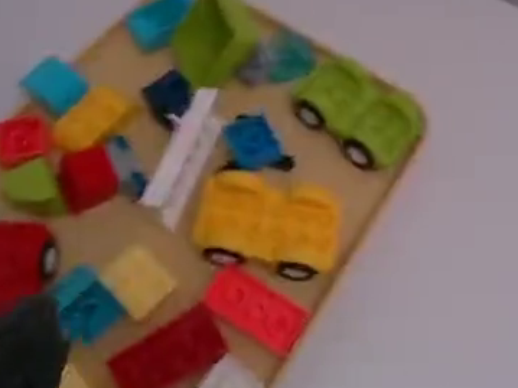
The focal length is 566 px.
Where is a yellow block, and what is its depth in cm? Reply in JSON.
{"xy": [94, 117], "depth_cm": 41.2}
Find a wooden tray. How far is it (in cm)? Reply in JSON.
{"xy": [124, 230], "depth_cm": 39.0}
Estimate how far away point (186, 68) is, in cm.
44.2
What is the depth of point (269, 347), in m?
0.353
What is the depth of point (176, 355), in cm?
33.2
